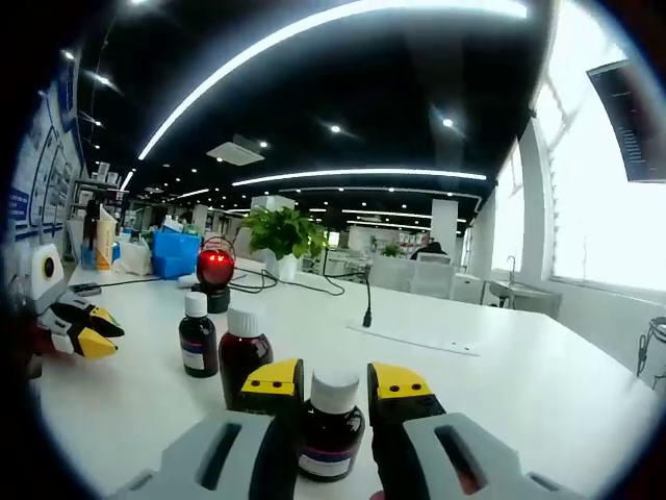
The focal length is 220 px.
How much distance lies between the spot at column 244, row 106 and the spot at column 353, row 216, point to point?
(1) 6.7 feet (2) 11.5 feet
Answer:
(2) 11.5 feet
How much distance lies between the spot at column 203, row 333 and the spot at column 306, row 156, point to point?
(1) 6.8 feet (2) 4.7 feet (3) 14.1 feet (4) 9.8 feet
Answer:
(3) 14.1 feet
How much distance lies between the spot at column 322, row 149 and the spot at column 302, row 149, point to point?
(1) 1.3 feet (2) 2.2 feet
Answer:
(1) 1.3 feet
What's the depth of the spot at column 353, row 216 in this frame?
(1) 17.3 feet (2) 37.4 feet
Answer:
(1) 17.3 feet
How much distance separates the camera from the spot at column 244, row 106?
(1) 8.0 feet (2) 3.8 feet (3) 2.6 feet (4) 5.6 feet
Answer:
(1) 8.0 feet
How far does the camera sit from the spot at column 203, row 333?
(1) 2.9 feet (2) 1.4 feet (3) 0.6 feet
Answer:
(3) 0.6 feet
Could you check if the spot at column 341, row 193 is closer to the camera than 20 feet?
(1) No (2) Yes
Answer:
(2) Yes
